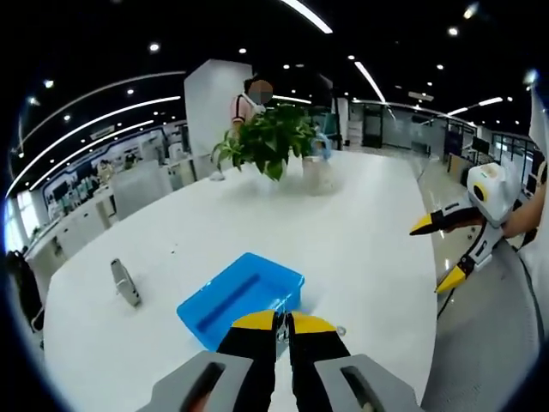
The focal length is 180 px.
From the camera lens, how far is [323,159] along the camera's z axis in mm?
599

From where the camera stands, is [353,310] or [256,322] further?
[353,310]

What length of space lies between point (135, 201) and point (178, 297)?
125.7 cm

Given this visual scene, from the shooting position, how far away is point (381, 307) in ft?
0.809

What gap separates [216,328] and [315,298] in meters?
0.171

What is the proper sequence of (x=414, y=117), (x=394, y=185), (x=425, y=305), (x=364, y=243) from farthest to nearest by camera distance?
(x=414, y=117)
(x=394, y=185)
(x=364, y=243)
(x=425, y=305)

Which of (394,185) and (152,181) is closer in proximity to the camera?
(394,185)

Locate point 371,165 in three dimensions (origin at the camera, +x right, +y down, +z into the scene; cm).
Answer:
(57.1, -38.1, 104.1)

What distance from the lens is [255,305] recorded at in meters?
0.280

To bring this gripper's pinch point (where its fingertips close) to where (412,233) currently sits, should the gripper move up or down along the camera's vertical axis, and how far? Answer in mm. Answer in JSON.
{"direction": "up", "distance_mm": 41}

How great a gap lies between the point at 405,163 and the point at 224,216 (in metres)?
1.336

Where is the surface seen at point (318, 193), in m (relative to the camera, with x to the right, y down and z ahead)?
(0.128, -0.112, 0.660)

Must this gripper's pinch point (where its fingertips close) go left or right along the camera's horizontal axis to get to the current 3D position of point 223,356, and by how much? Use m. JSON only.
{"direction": "left", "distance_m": 0.027}

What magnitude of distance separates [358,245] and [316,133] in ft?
1.591

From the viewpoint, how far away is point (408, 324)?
0.206 metres

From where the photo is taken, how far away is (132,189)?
1.026m

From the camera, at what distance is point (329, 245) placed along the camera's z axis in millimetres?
401

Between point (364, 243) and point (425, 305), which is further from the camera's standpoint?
point (364, 243)

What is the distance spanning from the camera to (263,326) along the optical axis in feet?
0.269

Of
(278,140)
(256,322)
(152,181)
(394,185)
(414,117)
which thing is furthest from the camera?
(414,117)

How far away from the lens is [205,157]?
2862mm

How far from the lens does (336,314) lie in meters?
0.252

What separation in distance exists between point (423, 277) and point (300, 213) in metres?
0.380

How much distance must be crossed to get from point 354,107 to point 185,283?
627.1cm

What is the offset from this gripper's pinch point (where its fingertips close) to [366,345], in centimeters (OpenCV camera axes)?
(11.4, 11.5, 8.1)

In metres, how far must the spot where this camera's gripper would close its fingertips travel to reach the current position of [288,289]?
0.179

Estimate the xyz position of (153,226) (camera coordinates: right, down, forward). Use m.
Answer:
(-0.497, 0.009, 0.555)
